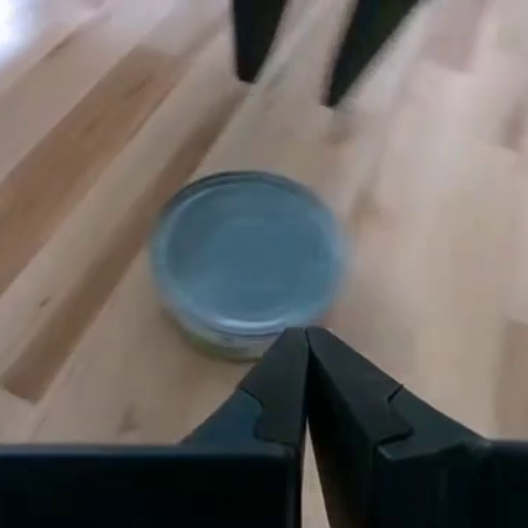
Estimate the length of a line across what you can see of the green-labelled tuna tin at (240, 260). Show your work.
True span ≈ 8.3 cm
Edge pixels: (166, 305), (326, 208)
Apparent span = √((326 - 166)² + (305 - 208)²) = 187 px
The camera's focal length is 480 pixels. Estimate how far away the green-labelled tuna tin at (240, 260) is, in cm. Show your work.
Depth = focal length × true span / apparent span = 480 × 8.3 / 187 = 21.3 cm
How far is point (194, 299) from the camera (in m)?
0.195
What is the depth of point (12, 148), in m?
0.263
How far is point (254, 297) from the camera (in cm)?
20.0
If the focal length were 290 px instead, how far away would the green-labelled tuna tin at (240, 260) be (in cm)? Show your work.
Depth = focal length × true span / apparent span = 290 × 8.3 / 187 = 12.9 cm
